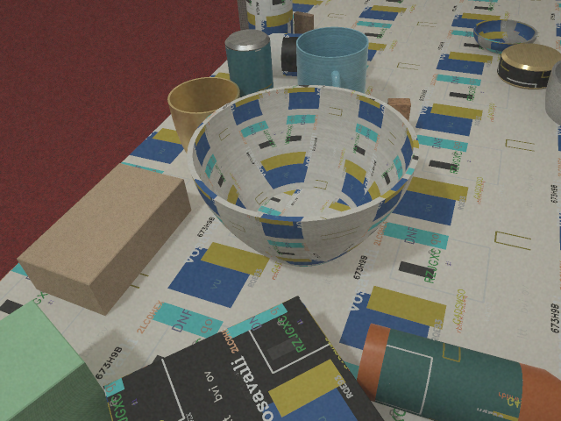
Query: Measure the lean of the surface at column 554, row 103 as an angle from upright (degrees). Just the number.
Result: 8
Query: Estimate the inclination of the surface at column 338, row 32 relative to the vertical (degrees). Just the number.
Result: 1
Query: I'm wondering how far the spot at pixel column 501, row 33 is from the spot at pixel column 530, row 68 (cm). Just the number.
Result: 18.1
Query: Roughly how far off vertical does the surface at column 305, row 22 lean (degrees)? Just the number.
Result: 0
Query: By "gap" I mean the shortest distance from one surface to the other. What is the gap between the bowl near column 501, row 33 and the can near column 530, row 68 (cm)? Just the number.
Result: 1.5
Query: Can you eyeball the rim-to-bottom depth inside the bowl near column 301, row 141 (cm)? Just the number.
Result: 10.5
